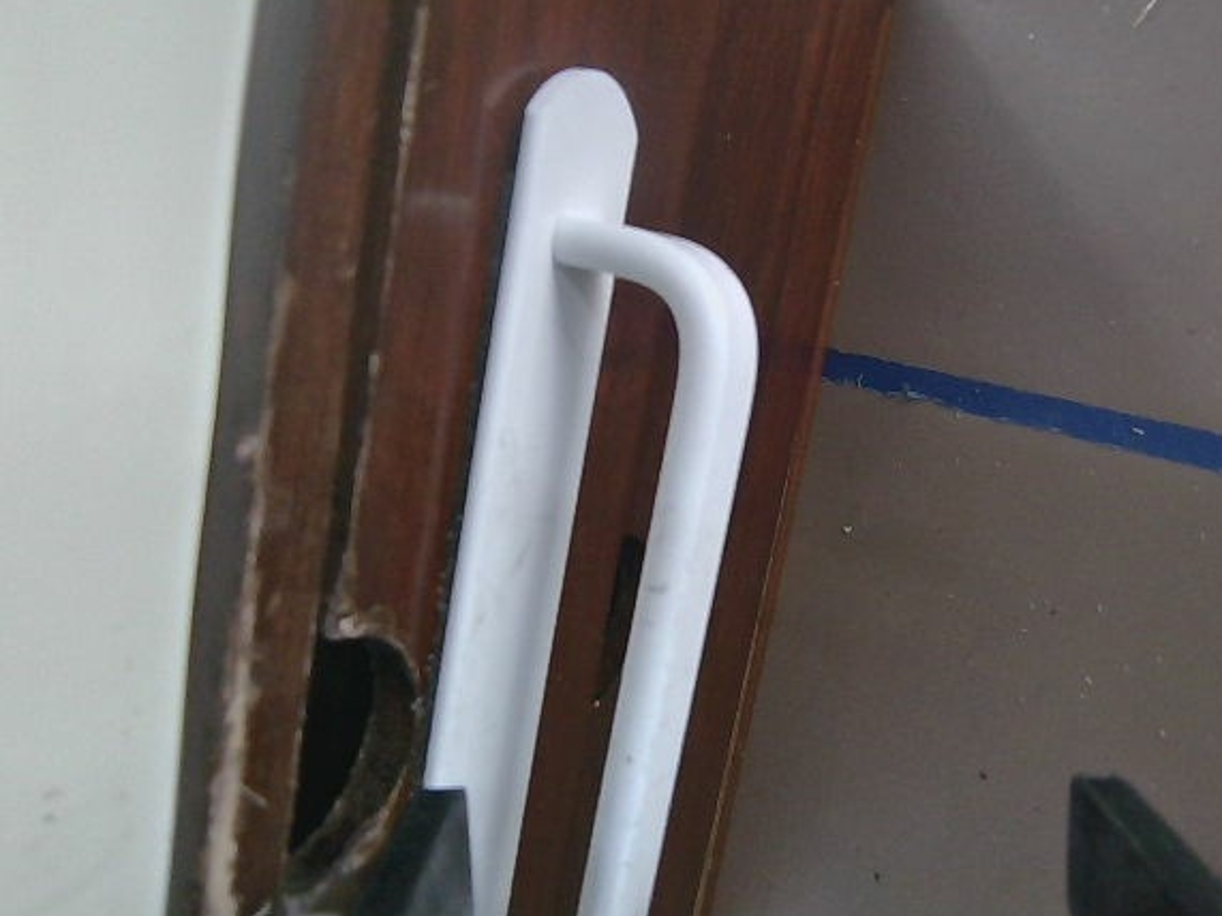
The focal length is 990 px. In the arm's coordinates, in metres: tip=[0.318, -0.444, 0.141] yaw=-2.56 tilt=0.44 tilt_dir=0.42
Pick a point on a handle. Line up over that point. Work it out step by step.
Handle: at (568, 247)
Spot straight below the gripper: (943, 622)
Gap right in the picture ≈ -0.019 m
Gap up in the picture ≈ 0.087 m
Picture right, in the arm's axes = (cos(yaw), sin(yaw)) = (cos(-2.56), sin(-2.56)) = (-0.836, -0.549)
Picture up, in the arm's axes = (-sin(yaw), cos(yaw)) = (0.549, -0.836)
Move = gap right × picture right + gap up × picture up = -0.019 × (-0.836, -0.549) + 0.087 × (0.549, -0.836) = (0.064, -0.062) m
Target = tip + move = (0.318, -0.444) + (0.064, -0.062) = (0.382, -0.506) m
Distance to move = √(0.064² + (-0.062)²) = 0.089 m
Lined up before the move (within 0.02 m)? 0.089 ≥ 0.02, so no
